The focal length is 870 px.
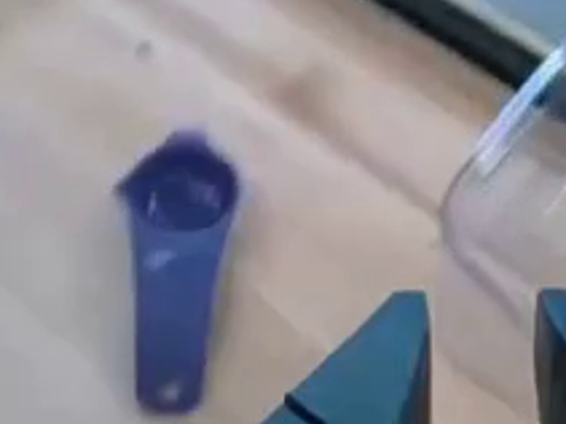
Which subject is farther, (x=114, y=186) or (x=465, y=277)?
(x=114, y=186)

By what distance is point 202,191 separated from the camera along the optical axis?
17.04 inches

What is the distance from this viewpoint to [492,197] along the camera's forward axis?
44.6cm

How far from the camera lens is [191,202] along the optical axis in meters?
0.431

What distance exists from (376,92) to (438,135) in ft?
0.142

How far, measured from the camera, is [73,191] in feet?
1.484

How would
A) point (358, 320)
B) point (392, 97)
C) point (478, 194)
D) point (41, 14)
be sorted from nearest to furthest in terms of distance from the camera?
point (358, 320) → point (478, 194) → point (392, 97) → point (41, 14)

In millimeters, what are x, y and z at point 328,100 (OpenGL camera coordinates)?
(26, 61, -479)

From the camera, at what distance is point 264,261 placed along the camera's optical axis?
1.415 feet

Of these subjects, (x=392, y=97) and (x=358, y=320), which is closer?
(x=358, y=320)

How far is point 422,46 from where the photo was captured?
0.497 metres

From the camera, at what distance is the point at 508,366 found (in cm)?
40.1

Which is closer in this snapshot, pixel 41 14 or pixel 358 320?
pixel 358 320

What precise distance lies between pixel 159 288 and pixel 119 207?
62 mm

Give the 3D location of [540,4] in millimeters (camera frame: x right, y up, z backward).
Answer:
(521, 421, -1698)

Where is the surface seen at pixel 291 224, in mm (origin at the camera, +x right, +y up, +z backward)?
(6, -6, -441)

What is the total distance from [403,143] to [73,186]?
170mm

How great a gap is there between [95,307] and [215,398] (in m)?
0.072

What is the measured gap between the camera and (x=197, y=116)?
0.474 m

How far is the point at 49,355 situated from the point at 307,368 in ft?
0.376

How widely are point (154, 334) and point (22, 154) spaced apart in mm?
130

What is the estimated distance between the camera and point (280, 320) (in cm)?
41.6

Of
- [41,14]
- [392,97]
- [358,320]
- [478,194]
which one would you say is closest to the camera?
[358,320]
